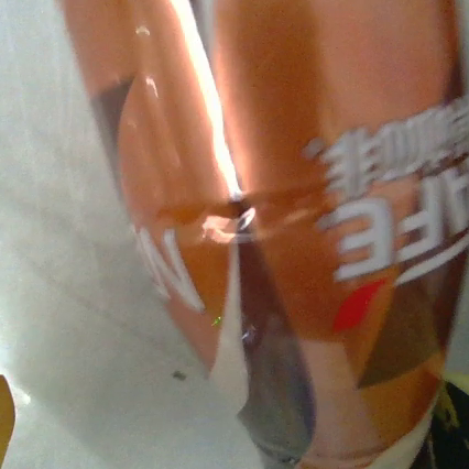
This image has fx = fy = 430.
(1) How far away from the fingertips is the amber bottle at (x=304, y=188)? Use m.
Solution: around 0.06 meters
